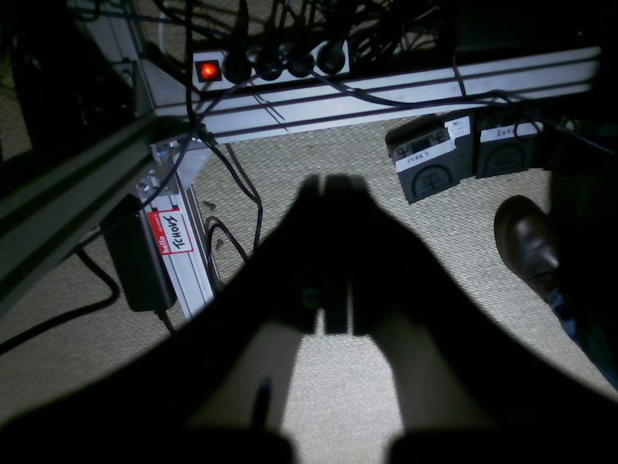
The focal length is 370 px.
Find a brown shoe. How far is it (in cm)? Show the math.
Position in the image: (524, 237)
Opposite edges: (509, 199), (547, 297)
Apparent size = sqrt((547 - 509)^2 + (297 - 199)^2) = 105 px
Real size ≈ 21.2 cm
Depth = focal length * real size / apparent size = 370 * 21.2 / 105 = 74.7 cm
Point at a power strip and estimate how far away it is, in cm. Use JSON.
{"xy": [209, 61], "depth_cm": 47.7}
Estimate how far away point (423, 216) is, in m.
0.726
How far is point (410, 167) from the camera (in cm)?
60.9
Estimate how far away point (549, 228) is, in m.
0.701
